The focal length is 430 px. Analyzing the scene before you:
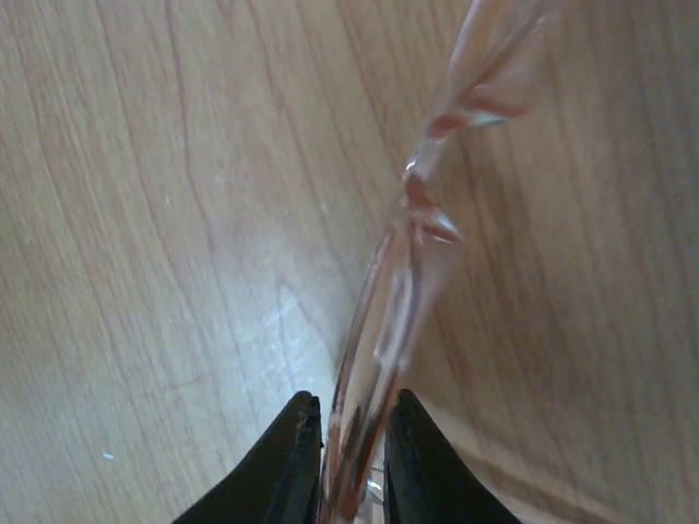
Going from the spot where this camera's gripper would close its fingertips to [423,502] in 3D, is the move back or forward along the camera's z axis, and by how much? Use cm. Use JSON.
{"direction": "back", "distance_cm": 4.1}

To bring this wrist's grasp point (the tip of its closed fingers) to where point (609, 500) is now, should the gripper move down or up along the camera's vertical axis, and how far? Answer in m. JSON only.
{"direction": "down", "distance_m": 0.025}

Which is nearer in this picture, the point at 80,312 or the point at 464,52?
the point at 464,52

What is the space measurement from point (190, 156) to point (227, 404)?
0.065m

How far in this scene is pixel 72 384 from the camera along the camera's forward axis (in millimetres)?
122

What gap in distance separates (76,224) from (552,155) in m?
0.119

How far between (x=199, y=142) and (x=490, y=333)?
0.274 feet

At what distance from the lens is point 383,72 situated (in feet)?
0.309

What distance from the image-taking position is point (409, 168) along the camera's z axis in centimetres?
9.6

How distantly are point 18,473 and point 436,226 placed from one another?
14.7 cm

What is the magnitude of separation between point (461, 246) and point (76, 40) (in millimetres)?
107

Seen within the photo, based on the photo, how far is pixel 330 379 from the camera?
4.25 inches

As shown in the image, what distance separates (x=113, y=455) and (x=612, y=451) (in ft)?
0.439

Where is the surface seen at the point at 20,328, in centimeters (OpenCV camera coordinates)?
(-9.5, 2.0, 12.2)

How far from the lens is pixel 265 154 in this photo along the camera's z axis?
10.2 cm

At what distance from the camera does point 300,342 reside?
0.354 ft

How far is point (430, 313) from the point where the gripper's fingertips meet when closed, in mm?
27

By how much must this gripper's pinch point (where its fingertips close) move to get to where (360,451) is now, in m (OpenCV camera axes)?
(0.001, 0.015, 0.009)

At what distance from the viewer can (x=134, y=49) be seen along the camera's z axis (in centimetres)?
10.3

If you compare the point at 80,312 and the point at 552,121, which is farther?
the point at 80,312

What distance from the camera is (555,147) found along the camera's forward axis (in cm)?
9.1

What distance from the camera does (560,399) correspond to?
0.099 m

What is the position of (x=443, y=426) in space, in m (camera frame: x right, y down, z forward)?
(0.023, 0.041, 0.105)

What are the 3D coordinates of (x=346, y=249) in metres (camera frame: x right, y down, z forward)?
(-0.001, -0.002, 0.102)
